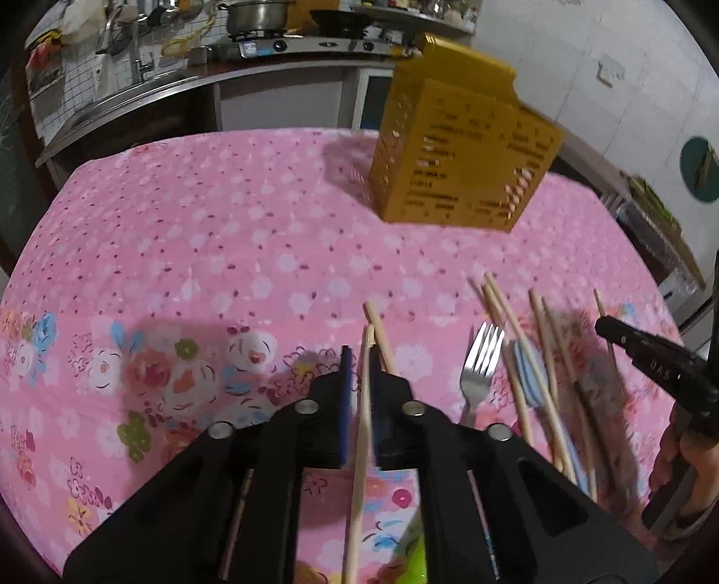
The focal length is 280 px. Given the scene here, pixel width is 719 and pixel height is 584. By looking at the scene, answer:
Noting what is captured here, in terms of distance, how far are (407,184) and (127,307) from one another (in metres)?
0.235

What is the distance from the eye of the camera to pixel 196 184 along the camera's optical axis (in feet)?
0.767

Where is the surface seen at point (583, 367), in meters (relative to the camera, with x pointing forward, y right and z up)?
(0.180, 0.201, -0.073)

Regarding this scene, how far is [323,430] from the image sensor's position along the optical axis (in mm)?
67

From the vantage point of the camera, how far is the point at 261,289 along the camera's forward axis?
17.6 centimetres

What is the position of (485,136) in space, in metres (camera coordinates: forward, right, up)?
(0.176, 0.097, 0.116)

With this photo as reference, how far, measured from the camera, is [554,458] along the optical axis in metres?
0.130

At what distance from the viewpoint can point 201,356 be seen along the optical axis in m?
0.142

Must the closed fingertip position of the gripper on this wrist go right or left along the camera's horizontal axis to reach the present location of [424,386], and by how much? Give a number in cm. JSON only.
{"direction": "right", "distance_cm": 3.9}

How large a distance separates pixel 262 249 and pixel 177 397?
0.120 m

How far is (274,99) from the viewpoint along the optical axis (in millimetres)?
819

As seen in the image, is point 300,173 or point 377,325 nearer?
point 377,325

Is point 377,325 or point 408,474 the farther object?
point 377,325

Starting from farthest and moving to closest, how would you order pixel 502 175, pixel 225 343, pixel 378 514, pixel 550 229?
pixel 550 229 → pixel 502 175 → pixel 225 343 → pixel 378 514

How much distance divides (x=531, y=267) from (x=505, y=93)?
0.185 metres

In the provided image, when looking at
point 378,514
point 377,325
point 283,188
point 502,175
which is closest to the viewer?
point 378,514

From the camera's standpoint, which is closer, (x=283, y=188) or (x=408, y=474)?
(x=408, y=474)

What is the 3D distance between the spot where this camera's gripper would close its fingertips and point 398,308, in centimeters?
6.5

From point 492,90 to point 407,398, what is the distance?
28.7 cm

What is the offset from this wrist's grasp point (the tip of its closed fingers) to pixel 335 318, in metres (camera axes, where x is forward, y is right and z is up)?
(0.044, -0.015, 0.014)

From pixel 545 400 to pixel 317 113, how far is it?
121.3 centimetres

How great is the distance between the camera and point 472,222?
0.254 metres

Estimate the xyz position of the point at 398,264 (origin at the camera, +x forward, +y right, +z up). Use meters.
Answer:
(0.210, 0.030, 0.017)

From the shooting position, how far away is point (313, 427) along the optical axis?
68mm

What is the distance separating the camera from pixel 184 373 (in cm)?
13.3

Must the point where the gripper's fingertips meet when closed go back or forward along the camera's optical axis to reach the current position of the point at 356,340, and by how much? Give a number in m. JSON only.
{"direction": "forward", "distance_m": 0.037}

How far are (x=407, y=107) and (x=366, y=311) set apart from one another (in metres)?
0.149
